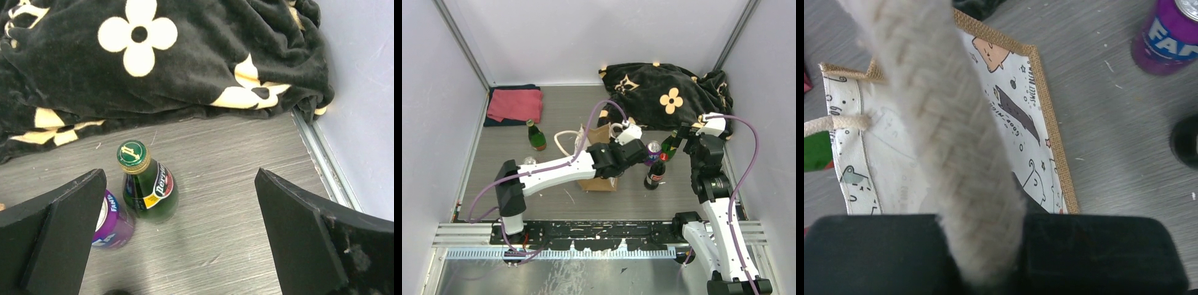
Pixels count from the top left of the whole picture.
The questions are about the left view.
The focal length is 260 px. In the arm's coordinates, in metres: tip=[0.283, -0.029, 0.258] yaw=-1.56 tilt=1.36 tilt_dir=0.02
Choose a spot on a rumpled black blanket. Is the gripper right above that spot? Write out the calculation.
Rumpled black blanket: pixel (140, 67)
Spot straight below the gripper: (187, 238)
Offset right in the image ~ -0.060 m
Offset up in the image ~ 0.201 m
Image right, in the arm's axes = (cos(yaw), sin(yaw)) = (cos(-1.56), sin(-1.56)) = (0.011, -1.000)
Image up, in the arm's axes = (-sin(yaw), cos(yaw)) = (1.000, 0.011)
Move = offset right * image right + offset up * image up = -0.060 * (0.011, -1.000) + 0.201 * (1.000, 0.011) = (0.200, 0.062) m
Target = tip + move = (0.283, -0.029) + (0.200, 0.062) = (0.483, 0.033) m
Length of the move = sqrt(0.200**2 + 0.062**2) = 0.209 m
Lined up (within 0.02 m)? 0.209 >= 0.02, so no
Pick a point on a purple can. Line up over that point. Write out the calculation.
Purple can: pixel (115, 226)
Spot straight below the gripper: (187, 238)
Offset right in the image ~ -0.077 m
Offset up in the image ~ 0.000 m
Image right, in the arm's axes = (cos(yaw), sin(yaw)) = (cos(-1.56), sin(-1.56)) = (0.011, -1.000)
Image up, in the arm's axes = (-sin(yaw), cos(yaw)) = (1.000, 0.011)
Move = offset right * image right + offset up * image up = -0.077 * (0.011, -1.000) + 0.000 * (1.000, 0.011) = (-0.001, 0.077) m
Target = tip + move = (0.283, -0.029) + (-0.001, 0.077) = (0.282, 0.048) m
Length of the move = sqrt((-0.001)**2 + 0.077**2) = 0.077 m
Lined up before the move (within 0.02 m)? 0.077 >= 0.02, so no
